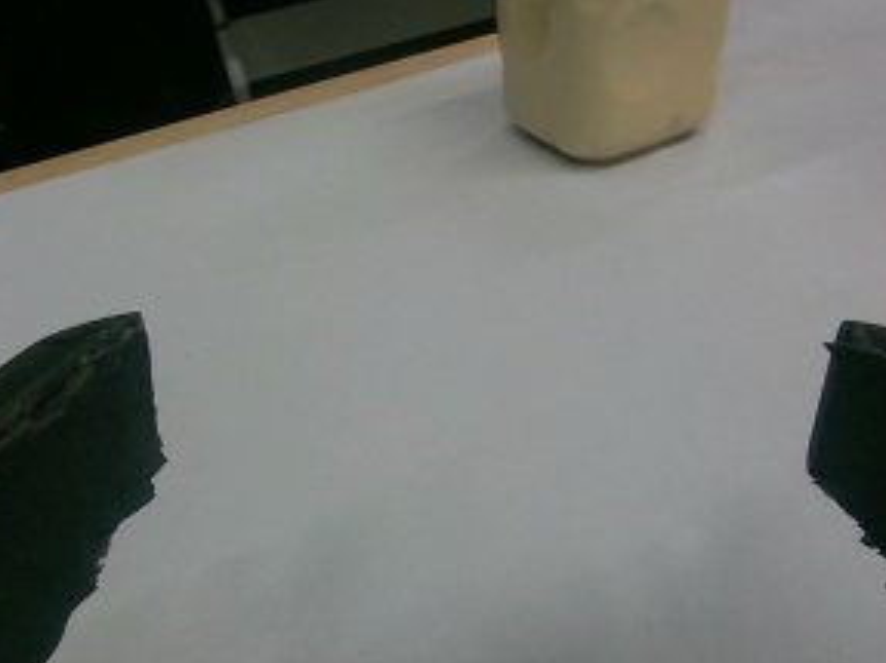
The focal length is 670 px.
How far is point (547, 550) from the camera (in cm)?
16.3
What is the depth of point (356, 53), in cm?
171.9
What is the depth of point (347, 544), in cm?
17.2
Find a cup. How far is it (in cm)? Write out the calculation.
Location: (612, 44)
Opposite edges: (501, 55), (720, 55)
Apparent size = 720 − 501 = 219 px
Physical size ≈ 9.7 cm
Depth = focal length × physical size ÷ apparent size = 670 × 9.7 ÷ 219 = 29.7 cm
